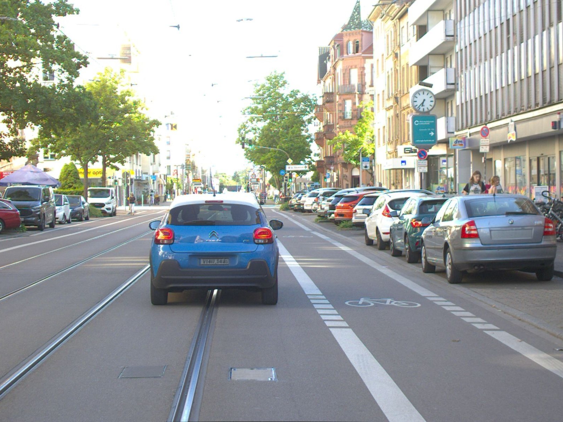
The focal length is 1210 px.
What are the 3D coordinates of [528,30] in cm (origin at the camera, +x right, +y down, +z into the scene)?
(1077, -783, 5272)

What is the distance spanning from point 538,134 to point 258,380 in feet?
134

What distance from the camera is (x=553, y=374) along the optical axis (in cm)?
1052

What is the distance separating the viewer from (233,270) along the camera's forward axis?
49.4 ft

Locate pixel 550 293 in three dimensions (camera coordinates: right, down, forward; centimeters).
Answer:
(399, 122, 1797)

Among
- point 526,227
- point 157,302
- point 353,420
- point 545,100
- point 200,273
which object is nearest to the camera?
point 353,420

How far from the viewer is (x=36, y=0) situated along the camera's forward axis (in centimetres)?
5223

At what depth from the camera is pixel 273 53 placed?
62.2 m

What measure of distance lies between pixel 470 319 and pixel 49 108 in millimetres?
34674

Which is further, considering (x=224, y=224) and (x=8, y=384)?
(x=224, y=224)

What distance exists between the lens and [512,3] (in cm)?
5650

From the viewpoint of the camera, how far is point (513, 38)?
186 feet

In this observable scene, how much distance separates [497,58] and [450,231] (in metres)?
41.3

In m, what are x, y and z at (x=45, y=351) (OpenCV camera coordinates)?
(-2.27, 1.35, 11.56)

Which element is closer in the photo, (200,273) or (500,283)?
(200,273)

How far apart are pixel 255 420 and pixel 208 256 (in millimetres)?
7129

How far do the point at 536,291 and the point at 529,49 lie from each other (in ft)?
119

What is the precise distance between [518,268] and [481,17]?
4675 cm

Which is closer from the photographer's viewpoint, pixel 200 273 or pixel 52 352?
pixel 52 352

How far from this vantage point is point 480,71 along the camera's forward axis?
64.2 metres

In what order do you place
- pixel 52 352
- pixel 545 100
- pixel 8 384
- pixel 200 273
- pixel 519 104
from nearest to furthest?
pixel 8 384
pixel 52 352
pixel 200 273
pixel 545 100
pixel 519 104

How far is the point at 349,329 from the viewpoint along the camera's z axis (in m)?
13.6

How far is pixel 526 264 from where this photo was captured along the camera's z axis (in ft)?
63.3
